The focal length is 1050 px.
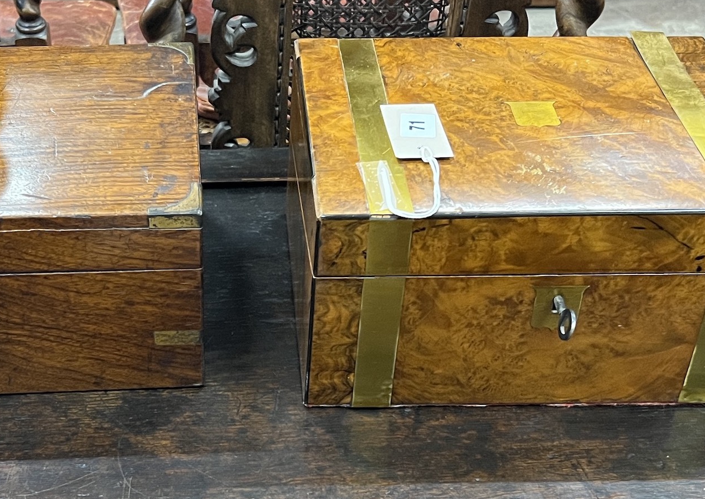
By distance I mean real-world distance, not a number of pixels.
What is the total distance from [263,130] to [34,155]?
0.42 meters

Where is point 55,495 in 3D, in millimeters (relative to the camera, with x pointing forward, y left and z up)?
(845, 245, -203)

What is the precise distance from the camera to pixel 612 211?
0.85 metres

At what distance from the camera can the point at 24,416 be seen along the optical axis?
907mm

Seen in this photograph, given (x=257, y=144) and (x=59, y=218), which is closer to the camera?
(x=59, y=218)

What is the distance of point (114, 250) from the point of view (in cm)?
84

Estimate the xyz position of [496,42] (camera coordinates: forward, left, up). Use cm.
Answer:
(106, -14, 20)

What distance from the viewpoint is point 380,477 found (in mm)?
887

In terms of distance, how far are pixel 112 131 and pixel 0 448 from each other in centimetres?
29

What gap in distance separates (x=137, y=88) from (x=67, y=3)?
136 cm

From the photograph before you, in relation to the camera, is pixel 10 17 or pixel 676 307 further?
pixel 10 17

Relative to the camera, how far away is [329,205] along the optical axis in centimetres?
84

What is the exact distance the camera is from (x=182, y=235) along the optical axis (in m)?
0.84

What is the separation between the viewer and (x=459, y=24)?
4.05 ft

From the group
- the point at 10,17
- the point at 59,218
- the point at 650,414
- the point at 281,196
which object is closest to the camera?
the point at 59,218

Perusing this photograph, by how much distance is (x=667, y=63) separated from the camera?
104 cm

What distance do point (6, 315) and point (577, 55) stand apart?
0.59 meters

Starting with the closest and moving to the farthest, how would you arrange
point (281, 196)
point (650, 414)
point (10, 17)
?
point (650, 414), point (281, 196), point (10, 17)

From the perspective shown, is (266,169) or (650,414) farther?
(266,169)

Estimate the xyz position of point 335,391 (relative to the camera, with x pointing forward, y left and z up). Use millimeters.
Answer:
(936, 15, -127)

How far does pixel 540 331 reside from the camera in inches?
35.7

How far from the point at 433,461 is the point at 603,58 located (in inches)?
16.8

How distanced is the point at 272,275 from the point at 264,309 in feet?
0.18
